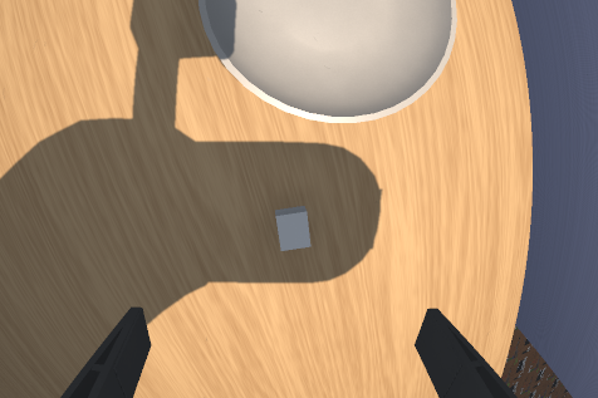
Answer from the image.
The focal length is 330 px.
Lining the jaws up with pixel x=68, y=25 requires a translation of 4.6 inches left and 4.7 inches up.
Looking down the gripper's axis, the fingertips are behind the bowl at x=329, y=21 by 3.7 inches.
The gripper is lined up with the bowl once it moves 1.0 inches right and 4.3 inches up.
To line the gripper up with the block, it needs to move 0.3 inches right.
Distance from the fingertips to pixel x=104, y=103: 5.9 inches.
